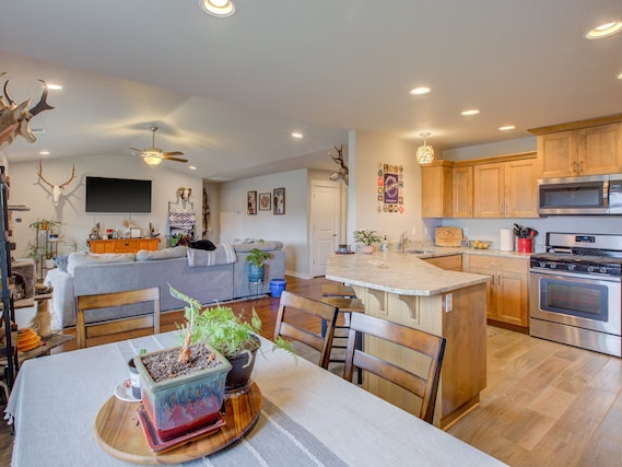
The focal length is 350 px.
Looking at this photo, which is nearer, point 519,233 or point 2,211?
point 2,211

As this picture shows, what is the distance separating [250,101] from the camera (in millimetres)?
3168

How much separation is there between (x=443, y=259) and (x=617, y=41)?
99.8 inches

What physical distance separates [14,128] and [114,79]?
1.74 meters

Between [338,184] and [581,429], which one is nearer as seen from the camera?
[581,429]

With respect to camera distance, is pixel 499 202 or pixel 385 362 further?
pixel 499 202

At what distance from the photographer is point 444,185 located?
16.0 ft

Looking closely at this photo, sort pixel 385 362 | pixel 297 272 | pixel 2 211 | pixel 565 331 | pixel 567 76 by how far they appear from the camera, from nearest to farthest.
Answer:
pixel 385 362, pixel 2 211, pixel 567 76, pixel 565 331, pixel 297 272

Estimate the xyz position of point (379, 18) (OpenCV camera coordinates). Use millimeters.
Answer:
(362, -1140, 1847)

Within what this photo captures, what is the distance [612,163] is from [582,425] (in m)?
2.68

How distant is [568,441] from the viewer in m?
2.09

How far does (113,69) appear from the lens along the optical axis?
2.43m

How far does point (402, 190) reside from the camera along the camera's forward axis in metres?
4.76

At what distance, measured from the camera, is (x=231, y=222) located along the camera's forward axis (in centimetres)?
1012

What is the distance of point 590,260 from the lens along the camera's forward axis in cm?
348

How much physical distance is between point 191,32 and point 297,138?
3.39 m

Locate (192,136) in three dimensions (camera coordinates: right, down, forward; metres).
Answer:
(-2.14, -1.76, 6.18)

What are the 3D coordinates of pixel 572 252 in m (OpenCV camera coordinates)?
(2.98, 0.21, 4.09)

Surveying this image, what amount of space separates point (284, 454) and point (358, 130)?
3.83 meters

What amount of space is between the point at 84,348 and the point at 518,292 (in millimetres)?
4109

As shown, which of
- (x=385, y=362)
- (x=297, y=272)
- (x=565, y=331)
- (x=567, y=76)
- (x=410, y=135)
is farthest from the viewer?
(x=297, y=272)

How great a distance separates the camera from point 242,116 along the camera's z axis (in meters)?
4.81

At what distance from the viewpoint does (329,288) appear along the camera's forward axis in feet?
10.5
